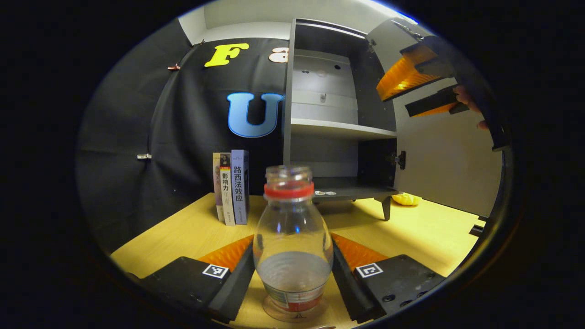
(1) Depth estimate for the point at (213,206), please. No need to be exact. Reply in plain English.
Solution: The point at (213,206) is at a depth of 544 mm.
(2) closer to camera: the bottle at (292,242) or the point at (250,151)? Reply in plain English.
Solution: Of the bottle at (292,242) and the point at (250,151), the camera is closer to the bottle at (292,242).
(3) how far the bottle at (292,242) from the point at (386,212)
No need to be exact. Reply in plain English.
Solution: The estimated distance from the point at (386,212) to the bottle at (292,242) is 485 mm.
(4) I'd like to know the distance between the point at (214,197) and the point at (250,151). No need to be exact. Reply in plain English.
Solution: As the crow flies, the point at (214,197) to the point at (250,151) is 337 mm.
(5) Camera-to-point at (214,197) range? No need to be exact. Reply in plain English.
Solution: Relative to the camera, the point at (214,197) sits at a depth of 657 mm.
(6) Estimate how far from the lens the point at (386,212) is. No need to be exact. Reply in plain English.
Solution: In this image, the depth of the point at (386,212) is roughly 411 mm.
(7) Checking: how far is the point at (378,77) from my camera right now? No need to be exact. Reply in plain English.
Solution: Seen from the camera, the point at (378,77) lies at a depth of 405 mm.
